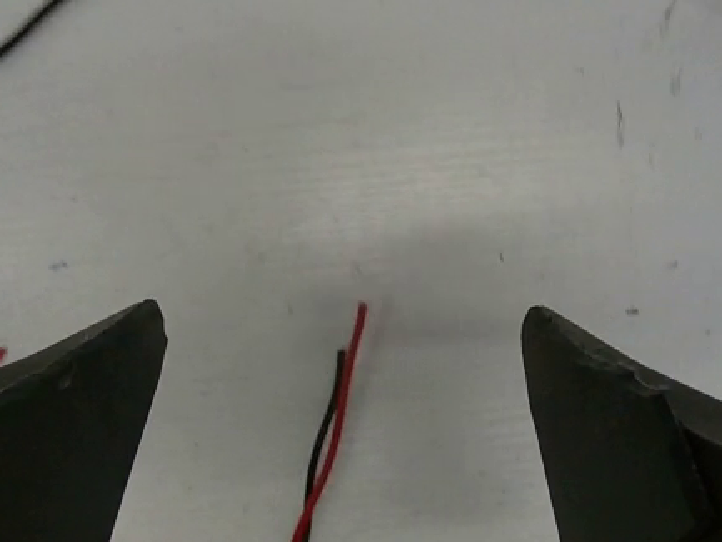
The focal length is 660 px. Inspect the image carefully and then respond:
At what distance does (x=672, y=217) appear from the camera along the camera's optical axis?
0.235 m

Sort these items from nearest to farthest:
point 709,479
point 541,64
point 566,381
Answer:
1. point 709,479
2. point 566,381
3. point 541,64

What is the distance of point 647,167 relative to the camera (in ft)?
0.770

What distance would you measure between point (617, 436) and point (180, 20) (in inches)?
8.85

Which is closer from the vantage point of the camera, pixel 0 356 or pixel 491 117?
pixel 491 117

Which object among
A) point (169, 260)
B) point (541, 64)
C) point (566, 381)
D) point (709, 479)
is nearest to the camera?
point (709, 479)

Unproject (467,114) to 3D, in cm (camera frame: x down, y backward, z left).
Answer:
(-5.8, -24.1, -4.0)

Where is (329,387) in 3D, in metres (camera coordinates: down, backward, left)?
(0.045, -0.253, 0.012)

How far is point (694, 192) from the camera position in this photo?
23.4cm

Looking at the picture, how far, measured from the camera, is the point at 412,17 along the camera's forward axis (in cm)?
24.1

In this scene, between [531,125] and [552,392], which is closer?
[552,392]

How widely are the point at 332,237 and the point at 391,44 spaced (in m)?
0.076

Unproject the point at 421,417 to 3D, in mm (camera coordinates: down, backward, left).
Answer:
(55, -249, -23)

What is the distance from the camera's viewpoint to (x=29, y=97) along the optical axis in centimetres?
26.0

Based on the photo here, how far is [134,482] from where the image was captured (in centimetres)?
26.4

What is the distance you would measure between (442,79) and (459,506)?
6.34 inches

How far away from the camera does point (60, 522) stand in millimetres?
101

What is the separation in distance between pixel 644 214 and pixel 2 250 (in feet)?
0.824

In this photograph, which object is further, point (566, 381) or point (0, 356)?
point (0, 356)

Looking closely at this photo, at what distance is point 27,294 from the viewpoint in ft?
0.869

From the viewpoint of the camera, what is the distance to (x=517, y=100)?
9.40 inches

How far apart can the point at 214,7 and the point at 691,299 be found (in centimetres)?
21.0

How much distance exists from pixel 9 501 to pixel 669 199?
22.4 cm
